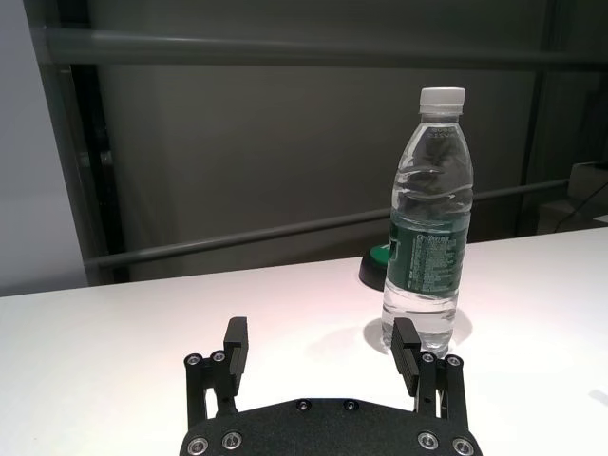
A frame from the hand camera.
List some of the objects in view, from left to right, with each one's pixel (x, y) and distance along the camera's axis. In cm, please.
1. green and black button: [372, 271]; 44.0 cm
2. clear plastic water bottle: [431, 203]; 27.7 cm

